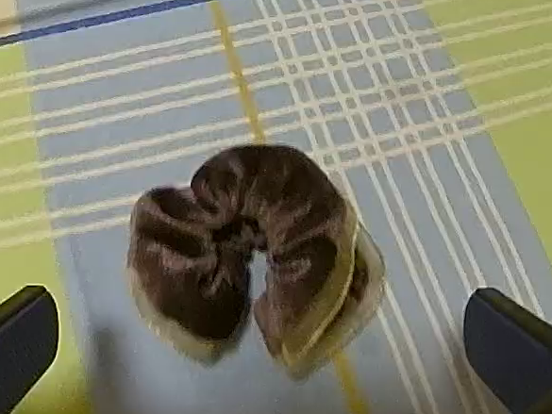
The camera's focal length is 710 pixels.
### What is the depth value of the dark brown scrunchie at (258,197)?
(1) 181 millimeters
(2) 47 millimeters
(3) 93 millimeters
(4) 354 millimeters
(1) 181 millimeters

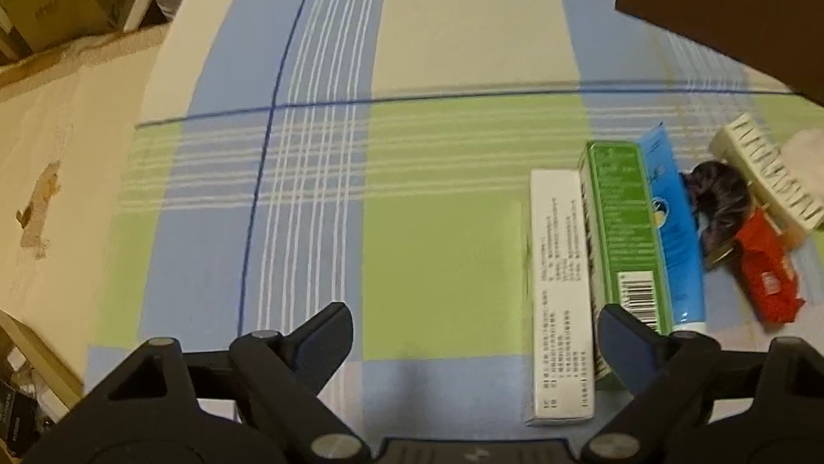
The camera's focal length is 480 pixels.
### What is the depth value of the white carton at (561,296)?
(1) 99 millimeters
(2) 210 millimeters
(2) 210 millimeters

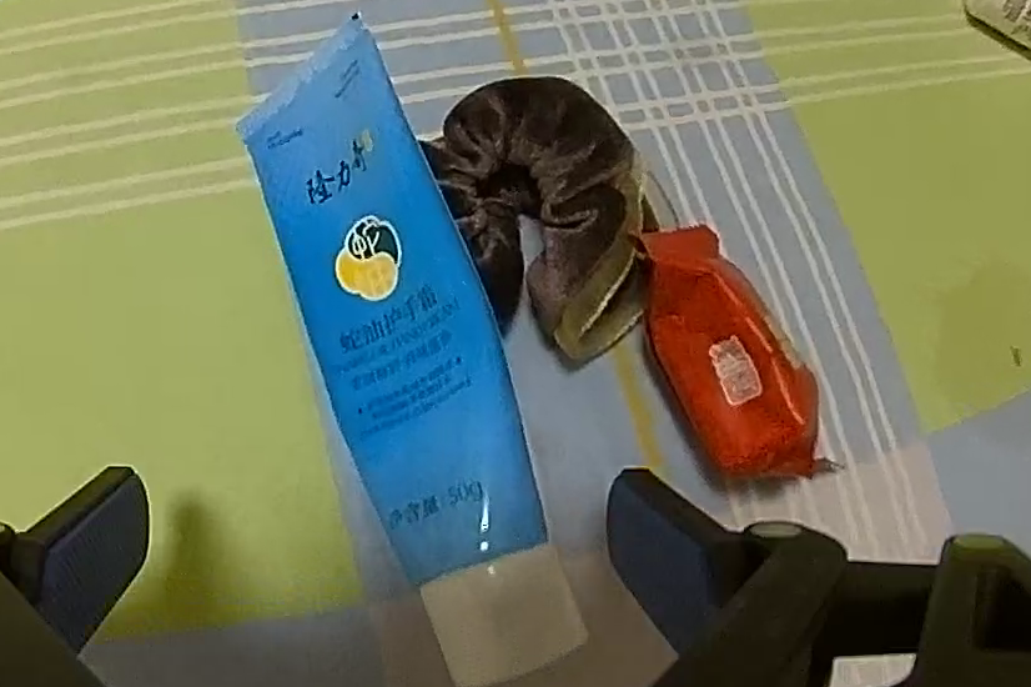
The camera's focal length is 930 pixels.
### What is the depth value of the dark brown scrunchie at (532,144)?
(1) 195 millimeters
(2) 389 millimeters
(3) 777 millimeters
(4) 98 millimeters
(1) 195 millimeters

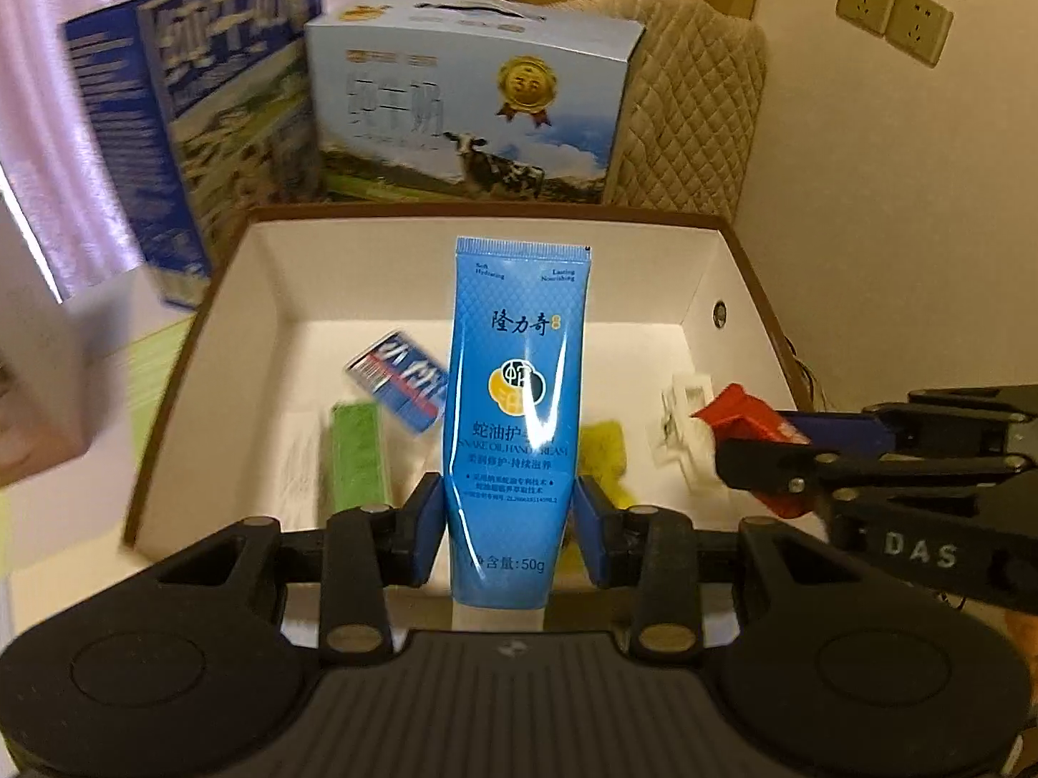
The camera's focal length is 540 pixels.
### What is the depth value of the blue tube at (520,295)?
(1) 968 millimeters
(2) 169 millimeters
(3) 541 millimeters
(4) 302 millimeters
(2) 169 millimeters

